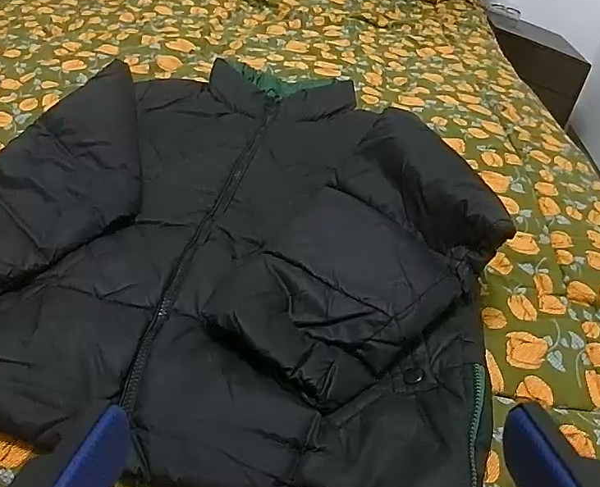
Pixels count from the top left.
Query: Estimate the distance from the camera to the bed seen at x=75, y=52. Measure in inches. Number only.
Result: 31.3
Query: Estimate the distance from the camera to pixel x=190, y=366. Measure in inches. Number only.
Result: 13.1
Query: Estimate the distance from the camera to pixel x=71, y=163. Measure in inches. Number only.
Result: 17.9
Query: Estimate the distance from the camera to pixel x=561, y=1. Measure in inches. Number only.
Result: 67.9
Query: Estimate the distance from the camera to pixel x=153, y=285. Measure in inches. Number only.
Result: 15.3
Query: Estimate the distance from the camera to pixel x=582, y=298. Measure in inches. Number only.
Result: 20.2
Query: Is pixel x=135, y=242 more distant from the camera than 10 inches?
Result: yes
